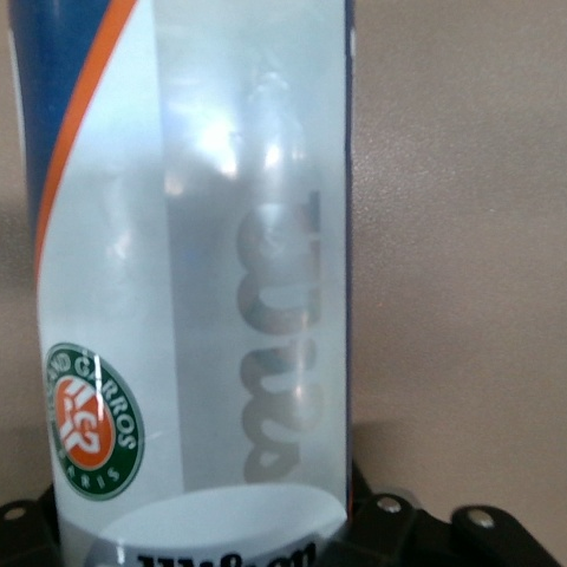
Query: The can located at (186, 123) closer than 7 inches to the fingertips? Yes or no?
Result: Yes.
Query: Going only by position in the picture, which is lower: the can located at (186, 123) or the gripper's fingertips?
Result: The gripper's fingertips.
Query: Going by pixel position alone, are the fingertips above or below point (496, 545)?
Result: Above.
